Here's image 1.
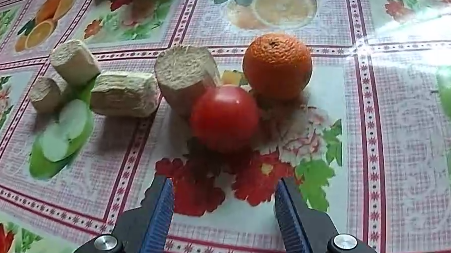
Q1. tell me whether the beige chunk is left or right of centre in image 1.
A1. left

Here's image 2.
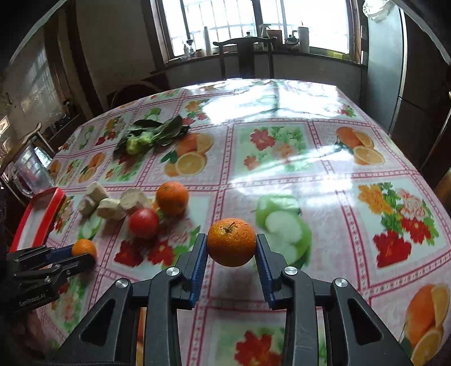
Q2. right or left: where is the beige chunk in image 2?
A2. left

